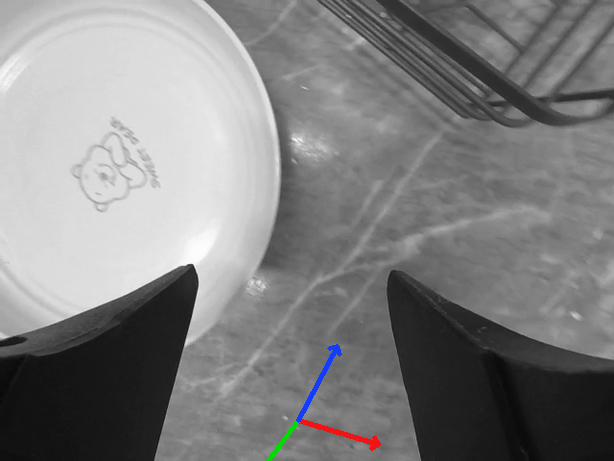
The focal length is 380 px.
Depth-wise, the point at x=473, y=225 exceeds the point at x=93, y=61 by 4 centimetres.
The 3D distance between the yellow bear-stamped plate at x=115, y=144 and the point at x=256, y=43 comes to 11 centimetres.
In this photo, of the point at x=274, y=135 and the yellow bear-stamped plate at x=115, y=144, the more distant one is the yellow bear-stamped plate at x=115, y=144.
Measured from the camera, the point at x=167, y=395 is 12 centimetres away.
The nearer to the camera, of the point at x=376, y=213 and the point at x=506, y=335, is the point at x=506, y=335.
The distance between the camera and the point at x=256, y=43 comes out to 23 centimetres.
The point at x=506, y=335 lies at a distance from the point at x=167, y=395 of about 10 centimetres.
